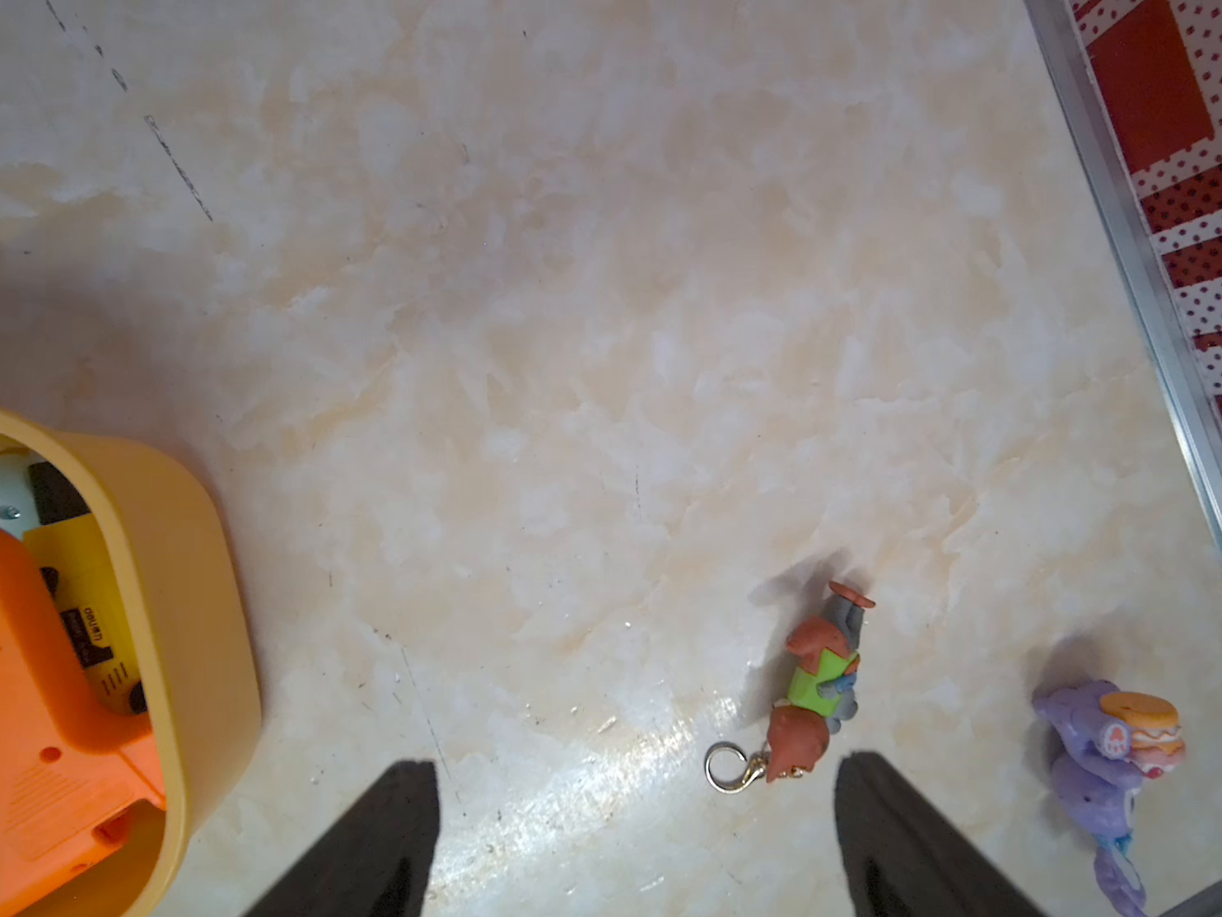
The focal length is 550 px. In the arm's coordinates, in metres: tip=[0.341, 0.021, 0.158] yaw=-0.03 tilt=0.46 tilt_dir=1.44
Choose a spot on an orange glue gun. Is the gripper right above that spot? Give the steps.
Orange glue gun: at (5, 685)
Spot straight below the gripper: (612, 605)
Offset right in the image ≈ -0.190 m
Offset up in the image ≈ -0.010 m
Image right, in the arm's axes = (cos(yaw), sin(yaw)) = (cos(-0.03), sin(-0.03)) = (1.000, -0.030)
Image up, in the arm's axes = (-sin(yaw), cos(yaw)) = (0.030, 1.000)
Move = offset right · image right + offset up · image up = -0.190 · (1.000, -0.030) + (-0.010) · (0.030, 1.000) = (-0.190, -0.004) m
Target = tip + move = (0.341, 0.021) + (-0.190, -0.004) = (0.151, 0.017) m
Distance to move = √((-0.190)² + (-0.004)²) = 0.190 m
Lined up (within 0.02 m)? 0.190 ≥ 0.02, so no
